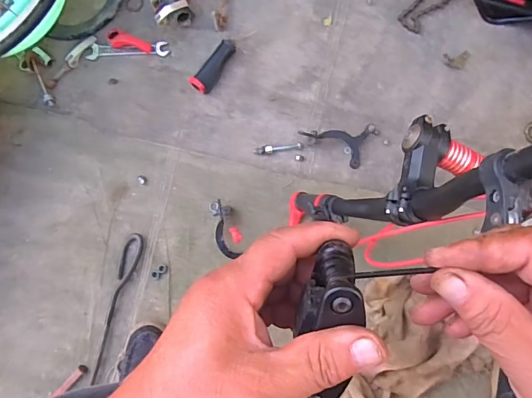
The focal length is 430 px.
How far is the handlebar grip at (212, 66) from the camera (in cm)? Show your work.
Opposite edges: (235, 43), (196, 89)
True size ≈ 10.5 cm
Apparent size = √((235 − 196)² + (89 − 43)²) = 60 px
Distance = focal length × true size ÷ apparent size = 430 × 10.5 ÷ 60 = 75.2 cm
